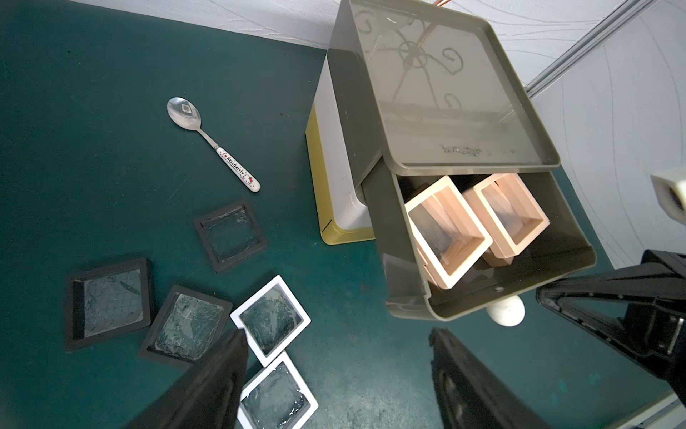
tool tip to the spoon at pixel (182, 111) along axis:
30.2 cm
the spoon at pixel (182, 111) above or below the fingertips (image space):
above
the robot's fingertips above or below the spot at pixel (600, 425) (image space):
above
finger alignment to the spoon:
22.5 cm to the left / 4.9 cm up
